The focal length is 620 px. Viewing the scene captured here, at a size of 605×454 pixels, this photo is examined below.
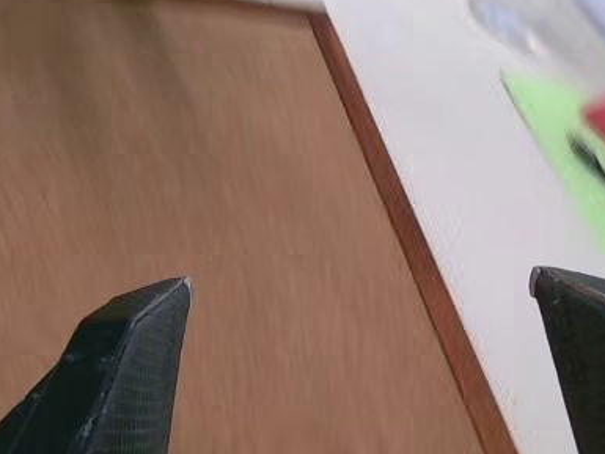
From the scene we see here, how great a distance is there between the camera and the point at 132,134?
32.1 centimetres

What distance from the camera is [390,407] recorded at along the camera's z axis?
0.959ft

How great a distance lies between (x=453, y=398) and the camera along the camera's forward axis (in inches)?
12.22

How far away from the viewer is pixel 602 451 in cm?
8.0

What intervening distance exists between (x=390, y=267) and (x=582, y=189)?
21.9 cm

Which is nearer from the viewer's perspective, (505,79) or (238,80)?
(238,80)

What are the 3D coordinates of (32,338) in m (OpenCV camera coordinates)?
(-0.105, 0.044, 0.242)

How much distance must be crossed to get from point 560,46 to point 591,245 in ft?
0.88

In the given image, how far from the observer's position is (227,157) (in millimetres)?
339

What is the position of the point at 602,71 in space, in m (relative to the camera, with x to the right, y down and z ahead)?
(0.303, -0.157, 0.624)

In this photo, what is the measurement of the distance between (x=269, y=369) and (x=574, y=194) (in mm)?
304

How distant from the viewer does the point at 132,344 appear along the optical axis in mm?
77

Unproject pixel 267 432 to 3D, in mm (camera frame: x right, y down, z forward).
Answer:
(-14, 87, 261)

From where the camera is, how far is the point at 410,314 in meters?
0.33

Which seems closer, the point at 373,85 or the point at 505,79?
the point at 373,85

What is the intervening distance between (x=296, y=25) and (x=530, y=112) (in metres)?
0.21

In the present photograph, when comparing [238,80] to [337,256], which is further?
[238,80]

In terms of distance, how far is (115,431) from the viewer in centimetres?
6.9

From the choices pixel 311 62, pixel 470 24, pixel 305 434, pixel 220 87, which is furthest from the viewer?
pixel 470 24

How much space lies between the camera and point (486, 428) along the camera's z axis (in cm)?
30.7

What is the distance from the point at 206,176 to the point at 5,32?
0.13 metres

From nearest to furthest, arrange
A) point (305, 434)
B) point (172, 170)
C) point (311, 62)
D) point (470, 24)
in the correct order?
point (305, 434), point (172, 170), point (311, 62), point (470, 24)

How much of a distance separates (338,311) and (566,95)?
0.37m
